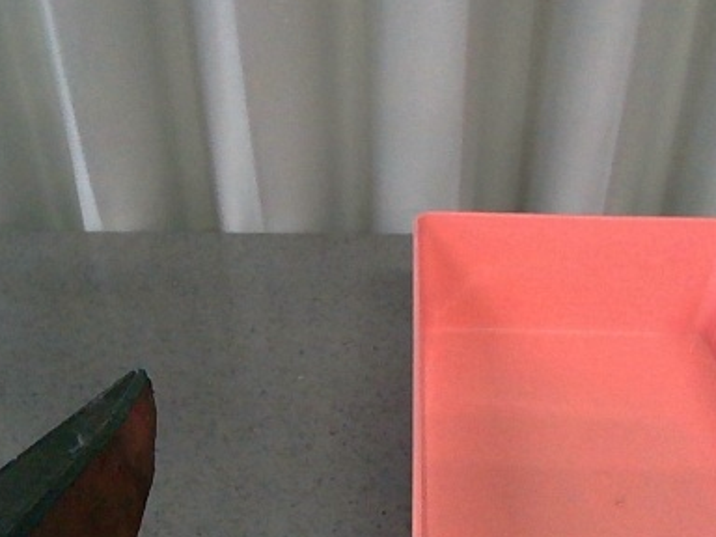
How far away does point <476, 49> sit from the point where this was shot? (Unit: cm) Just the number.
64.7
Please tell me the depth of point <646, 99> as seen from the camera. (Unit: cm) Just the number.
66.2
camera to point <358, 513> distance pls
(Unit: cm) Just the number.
45.7
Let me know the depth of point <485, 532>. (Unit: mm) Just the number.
438
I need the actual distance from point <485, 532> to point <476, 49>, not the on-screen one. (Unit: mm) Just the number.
407
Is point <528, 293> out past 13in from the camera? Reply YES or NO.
YES
